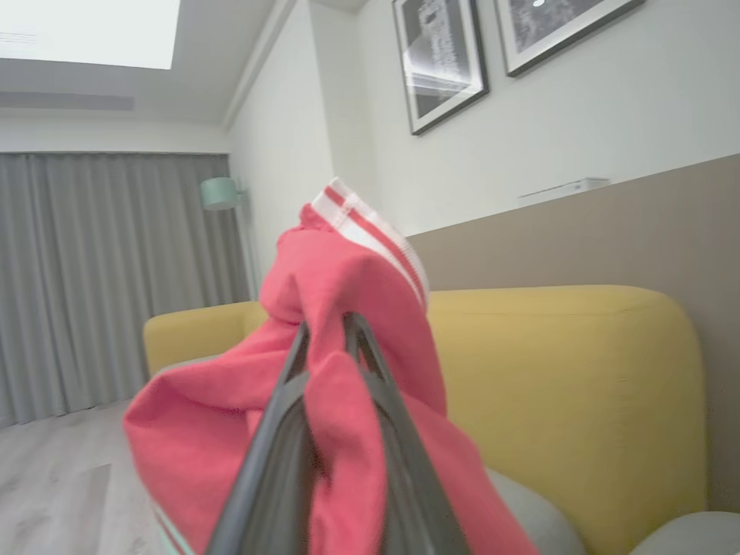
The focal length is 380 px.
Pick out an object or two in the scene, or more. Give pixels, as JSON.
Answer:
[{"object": "red garment", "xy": [339, 278]}]

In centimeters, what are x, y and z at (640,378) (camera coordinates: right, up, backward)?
(44.3, -16.6, -64.3)

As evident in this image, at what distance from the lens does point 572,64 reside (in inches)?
47.18

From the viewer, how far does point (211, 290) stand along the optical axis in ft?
10.922

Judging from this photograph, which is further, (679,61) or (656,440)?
(679,61)

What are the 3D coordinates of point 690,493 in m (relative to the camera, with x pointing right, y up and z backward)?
(0.594, -0.400, -0.707)

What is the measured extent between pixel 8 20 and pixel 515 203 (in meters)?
2.746

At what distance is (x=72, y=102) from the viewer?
2.711 m

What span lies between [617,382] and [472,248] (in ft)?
2.166

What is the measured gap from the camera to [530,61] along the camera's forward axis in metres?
1.269

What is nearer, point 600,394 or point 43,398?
point 600,394

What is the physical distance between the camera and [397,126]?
188.4cm

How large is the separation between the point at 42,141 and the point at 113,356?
1783mm

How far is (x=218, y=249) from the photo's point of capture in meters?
3.403

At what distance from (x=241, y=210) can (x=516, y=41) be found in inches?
103.56

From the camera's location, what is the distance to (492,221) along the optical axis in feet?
3.800

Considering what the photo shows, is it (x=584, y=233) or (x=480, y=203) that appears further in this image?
(x=480, y=203)

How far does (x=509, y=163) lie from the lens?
1416 millimetres
